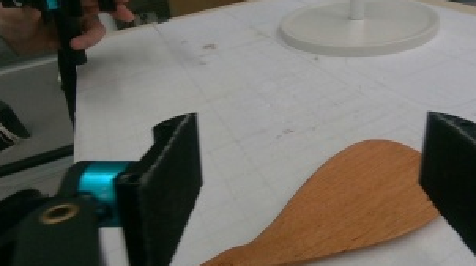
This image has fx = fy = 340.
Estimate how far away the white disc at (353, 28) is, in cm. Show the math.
True span ≈ 19.3 cm
Edges: (281, 34), (436, 22)
Span in pixels = √((436 − 281)² + (34 − 22)²) = 155 px
Distance from the camera = focal length × true span / span in pixels = 340 × 19.3 / 155 = 42.3 cm
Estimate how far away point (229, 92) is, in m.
0.348
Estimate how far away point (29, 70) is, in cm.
227.0
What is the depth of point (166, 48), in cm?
48.4
